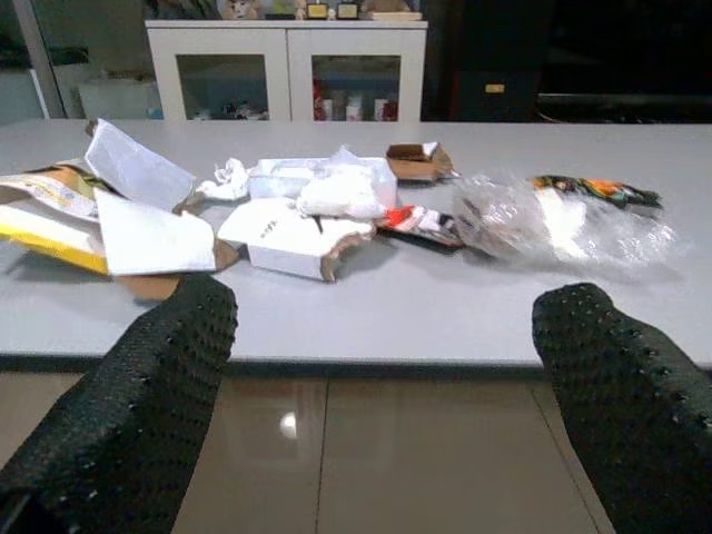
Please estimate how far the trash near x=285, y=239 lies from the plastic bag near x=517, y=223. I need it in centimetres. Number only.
18.2

